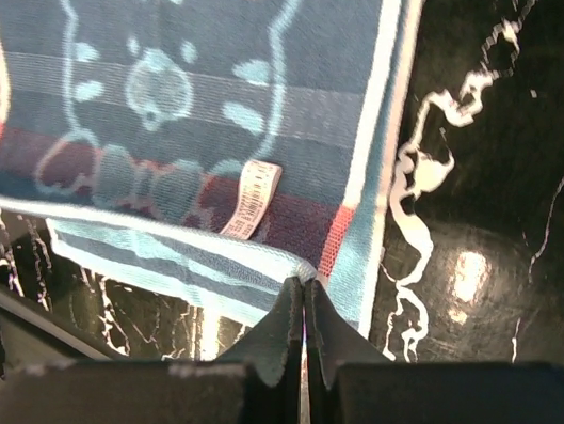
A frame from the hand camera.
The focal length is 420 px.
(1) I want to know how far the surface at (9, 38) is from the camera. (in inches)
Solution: 10.8
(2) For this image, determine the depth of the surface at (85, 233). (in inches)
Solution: 11.7
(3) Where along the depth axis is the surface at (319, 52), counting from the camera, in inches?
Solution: 7.3
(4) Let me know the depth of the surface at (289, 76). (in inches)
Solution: 7.7
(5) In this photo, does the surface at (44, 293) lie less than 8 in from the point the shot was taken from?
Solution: nope
